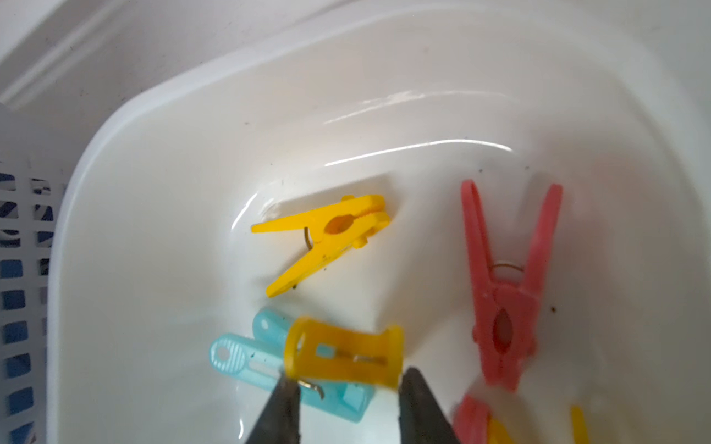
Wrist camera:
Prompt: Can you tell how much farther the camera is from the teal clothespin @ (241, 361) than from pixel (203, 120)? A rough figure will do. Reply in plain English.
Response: Taking pixel (203, 120) as the reference, the teal clothespin @ (241, 361) is farther away by 28 millimetres.

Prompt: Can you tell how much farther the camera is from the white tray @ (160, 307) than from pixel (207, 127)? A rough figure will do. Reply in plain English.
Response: Taking pixel (207, 127) as the reference, the white tray @ (160, 307) is farther away by 32 millimetres.

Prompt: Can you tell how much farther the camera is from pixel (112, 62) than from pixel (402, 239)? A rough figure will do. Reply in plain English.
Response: Taking pixel (402, 239) as the reference, pixel (112, 62) is farther away by 75 millimetres.

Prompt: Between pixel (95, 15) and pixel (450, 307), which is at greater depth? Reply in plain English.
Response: Comparing pixel (450, 307) and pixel (95, 15), the more distant object is pixel (95, 15).

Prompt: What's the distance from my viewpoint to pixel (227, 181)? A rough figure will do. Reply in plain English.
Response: The distance from the camera to pixel (227, 181) is 143 millimetres.

